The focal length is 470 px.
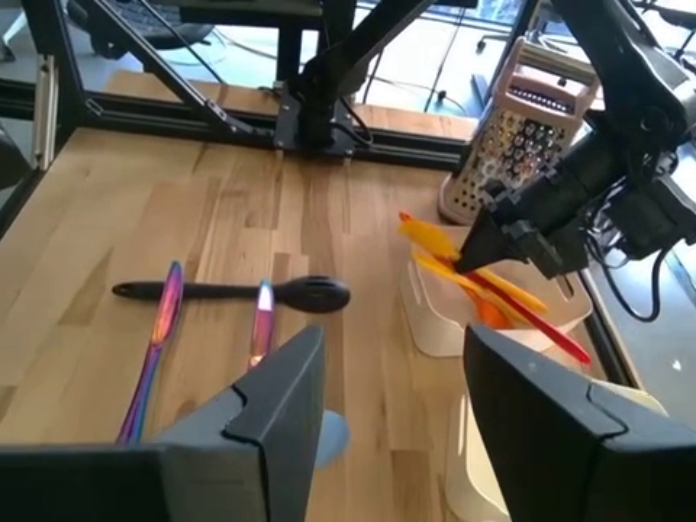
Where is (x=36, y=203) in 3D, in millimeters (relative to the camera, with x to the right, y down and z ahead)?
(-395, -73, 598)

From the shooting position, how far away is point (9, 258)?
536 millimetres

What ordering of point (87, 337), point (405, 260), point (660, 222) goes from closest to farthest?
1. point (660, 222)
2. point (87, 337)
3. point (405, 260)

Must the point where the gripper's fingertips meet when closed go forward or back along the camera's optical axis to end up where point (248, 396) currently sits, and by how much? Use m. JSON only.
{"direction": "back", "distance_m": 0.040}

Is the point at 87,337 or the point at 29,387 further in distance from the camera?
the point at 87,337

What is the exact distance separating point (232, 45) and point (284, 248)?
2196 millimetres

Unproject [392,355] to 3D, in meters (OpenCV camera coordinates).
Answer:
(0.050, 0.107, 0.530)

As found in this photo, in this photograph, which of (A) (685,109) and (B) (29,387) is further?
(B) (29,387)

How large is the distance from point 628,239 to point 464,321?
0.686 feet

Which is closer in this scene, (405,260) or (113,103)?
(405,260)

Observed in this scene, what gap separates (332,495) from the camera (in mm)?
420

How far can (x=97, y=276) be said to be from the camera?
538 mm

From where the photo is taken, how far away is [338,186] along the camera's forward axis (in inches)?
28.38

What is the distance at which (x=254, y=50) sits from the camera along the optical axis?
2415 millimetres

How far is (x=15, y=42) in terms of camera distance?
2500 millimetres

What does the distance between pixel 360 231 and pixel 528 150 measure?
24.4 centimetres

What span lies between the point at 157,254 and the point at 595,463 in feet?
1.907

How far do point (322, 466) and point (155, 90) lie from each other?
66.2 cm

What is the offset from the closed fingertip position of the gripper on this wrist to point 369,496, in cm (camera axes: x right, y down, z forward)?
(0.7, 19.5, 31.5)

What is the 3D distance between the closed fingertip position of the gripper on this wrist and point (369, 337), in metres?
0.439

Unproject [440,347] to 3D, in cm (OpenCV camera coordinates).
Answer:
(10.2, 9.6, 52.0)

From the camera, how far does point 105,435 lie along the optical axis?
42.4 cm

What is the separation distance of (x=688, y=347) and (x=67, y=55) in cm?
212.4

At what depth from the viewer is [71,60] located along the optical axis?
0.647 meters

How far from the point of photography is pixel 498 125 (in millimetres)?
586

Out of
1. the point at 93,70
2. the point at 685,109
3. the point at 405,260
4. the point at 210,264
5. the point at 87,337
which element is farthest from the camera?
the point at 93,70

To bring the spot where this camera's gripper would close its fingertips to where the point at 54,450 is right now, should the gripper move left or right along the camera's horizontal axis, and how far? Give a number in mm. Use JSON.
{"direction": "left", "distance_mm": 34}
